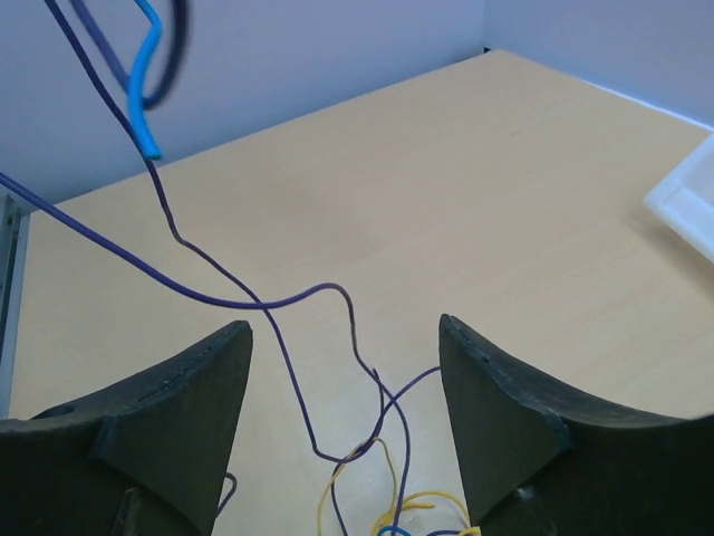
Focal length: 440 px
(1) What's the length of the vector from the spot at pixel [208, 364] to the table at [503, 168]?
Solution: roughly 17 inches
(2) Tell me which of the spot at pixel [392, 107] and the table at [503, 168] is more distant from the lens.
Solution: the spot at pixel [392, 107]
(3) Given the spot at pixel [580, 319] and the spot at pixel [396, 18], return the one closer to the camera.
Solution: the spot at pixel [580, 319]
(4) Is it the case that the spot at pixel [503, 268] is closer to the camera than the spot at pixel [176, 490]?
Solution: no
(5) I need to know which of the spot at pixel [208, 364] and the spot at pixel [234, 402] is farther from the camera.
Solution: the spot at pixel [234, 402]
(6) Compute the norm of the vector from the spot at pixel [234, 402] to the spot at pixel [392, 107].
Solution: roughly 22 inches
